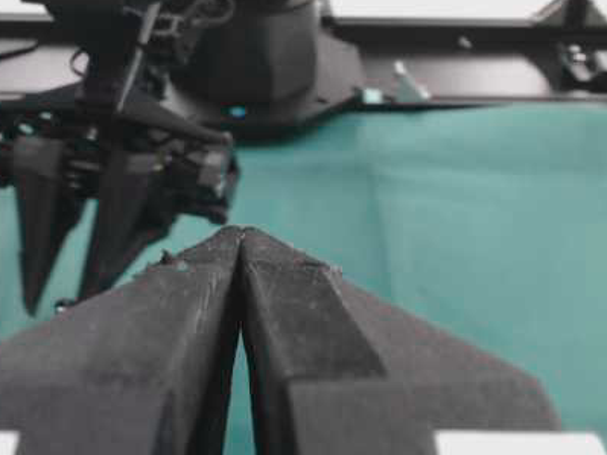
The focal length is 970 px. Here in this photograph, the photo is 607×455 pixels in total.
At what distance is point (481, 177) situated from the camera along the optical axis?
0.642 m

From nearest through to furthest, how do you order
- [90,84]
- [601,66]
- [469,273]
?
[90,84]
[469,273]
[601,66]

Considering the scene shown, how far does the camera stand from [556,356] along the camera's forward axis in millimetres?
514

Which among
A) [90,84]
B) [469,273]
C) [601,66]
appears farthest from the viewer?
[601,66]

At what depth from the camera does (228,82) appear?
672 mm

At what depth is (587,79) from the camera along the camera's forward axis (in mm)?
774

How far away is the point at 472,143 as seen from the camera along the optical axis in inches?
26.43

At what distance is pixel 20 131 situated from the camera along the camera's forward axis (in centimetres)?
43.3

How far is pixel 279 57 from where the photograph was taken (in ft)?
2.176

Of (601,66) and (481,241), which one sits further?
(601,66)

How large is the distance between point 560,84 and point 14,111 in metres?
0.477

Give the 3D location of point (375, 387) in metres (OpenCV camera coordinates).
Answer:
(0.005, 0.010, 0.062)

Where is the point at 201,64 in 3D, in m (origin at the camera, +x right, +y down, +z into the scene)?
(-0.071, -0.114, 0.672)

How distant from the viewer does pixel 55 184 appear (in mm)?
409

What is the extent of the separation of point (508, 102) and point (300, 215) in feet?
0.720

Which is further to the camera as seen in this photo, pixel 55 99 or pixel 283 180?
pixel 283 180

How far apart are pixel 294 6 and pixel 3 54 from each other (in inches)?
9.66

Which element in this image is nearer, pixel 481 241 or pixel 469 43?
pixel 481 241

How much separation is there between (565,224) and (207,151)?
26.9cm

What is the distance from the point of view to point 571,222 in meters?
0.607

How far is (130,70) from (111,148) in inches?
1.38

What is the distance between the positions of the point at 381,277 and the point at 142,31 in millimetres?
209

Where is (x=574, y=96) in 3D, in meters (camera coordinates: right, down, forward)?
(0.205, -0.099, 0.750)
